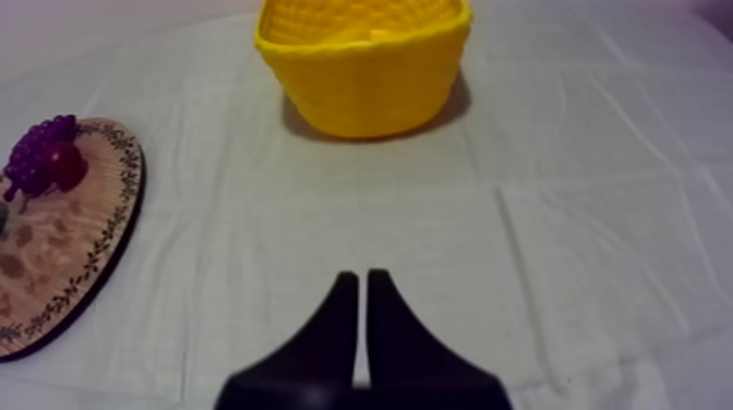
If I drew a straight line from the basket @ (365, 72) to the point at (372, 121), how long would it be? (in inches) 2.2 in
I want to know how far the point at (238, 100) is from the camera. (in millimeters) 429 mm
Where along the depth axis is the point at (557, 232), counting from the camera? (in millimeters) 305 mm
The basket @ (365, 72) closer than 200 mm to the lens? no
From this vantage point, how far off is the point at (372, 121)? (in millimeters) 354 mm
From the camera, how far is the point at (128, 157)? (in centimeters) 37.0 cm
